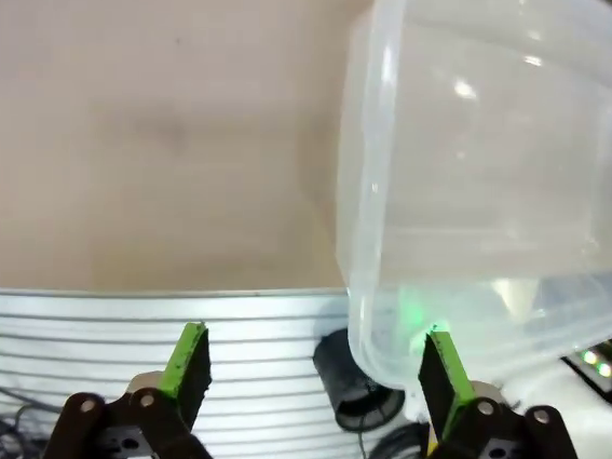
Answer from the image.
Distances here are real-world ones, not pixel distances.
Q: need distance the spot at pixel (x=9, y=388) to the spot at pixel (x=86, y=260)
A: approx. 351 millimeters
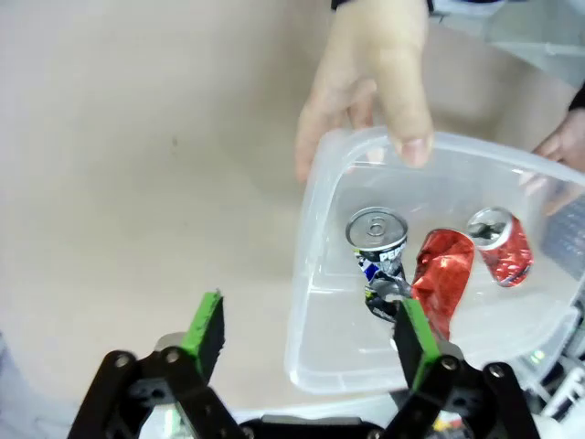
Q: need distance the spot at pixel (x=239, y=136) to the spot at pixel (x=460, y=23)
A: approx. 301 millimeters
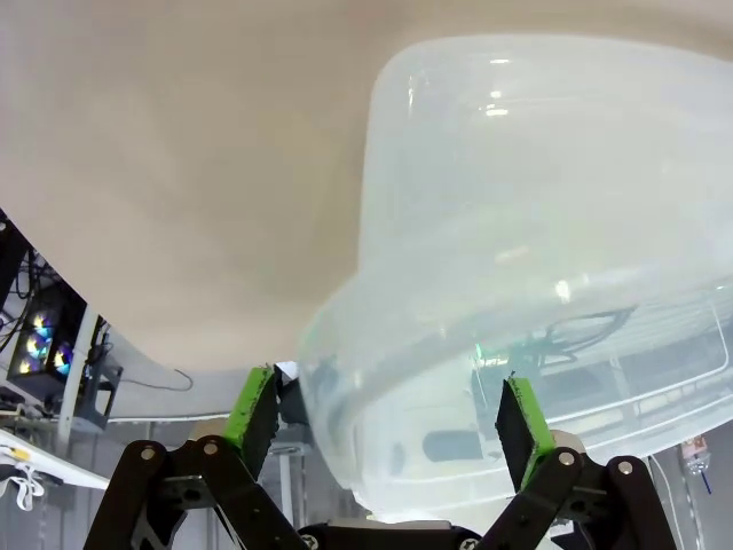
Q: need distance the spot at pixel (x=582, y=23) to the spot at pixel (x=152, y=22)
A: approx. 131 millimeters
